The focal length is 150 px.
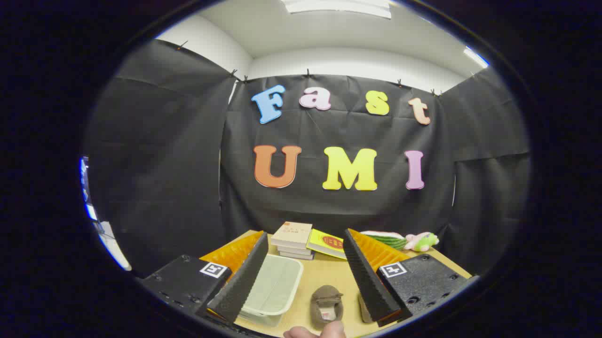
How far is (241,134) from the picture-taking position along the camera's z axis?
1084 mm

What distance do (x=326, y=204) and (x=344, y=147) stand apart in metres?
0.438

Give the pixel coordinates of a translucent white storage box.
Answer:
[275,288]

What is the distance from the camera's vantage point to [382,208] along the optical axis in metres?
0.894

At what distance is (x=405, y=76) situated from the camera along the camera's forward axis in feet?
3.267

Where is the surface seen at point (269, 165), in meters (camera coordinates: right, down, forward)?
(-0.256, -0.073, 1.039)

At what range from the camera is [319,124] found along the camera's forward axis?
3.319ft

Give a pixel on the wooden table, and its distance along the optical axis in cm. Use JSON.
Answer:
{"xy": [329, 272], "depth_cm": 50.3}

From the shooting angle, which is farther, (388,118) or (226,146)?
(226,146)

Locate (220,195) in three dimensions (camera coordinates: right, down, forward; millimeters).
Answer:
(-687, 183, 1094)

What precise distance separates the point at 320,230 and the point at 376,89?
1.291 meters

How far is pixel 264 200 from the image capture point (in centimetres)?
101.9

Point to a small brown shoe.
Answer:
[327,303]

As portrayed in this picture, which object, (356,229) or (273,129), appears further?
(273,129)

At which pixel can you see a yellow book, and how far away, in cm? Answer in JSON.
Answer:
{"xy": [328, 243], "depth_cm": 63.9}

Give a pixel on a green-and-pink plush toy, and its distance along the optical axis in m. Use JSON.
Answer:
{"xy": [409, 241], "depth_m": 0.616}

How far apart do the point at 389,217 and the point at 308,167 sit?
66.4 cm

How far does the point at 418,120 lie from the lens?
88.6cm

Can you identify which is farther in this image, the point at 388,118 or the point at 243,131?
the point at 243,131

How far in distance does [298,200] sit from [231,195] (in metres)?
0.540

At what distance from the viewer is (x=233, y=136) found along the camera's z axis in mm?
1071

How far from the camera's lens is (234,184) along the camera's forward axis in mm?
1054
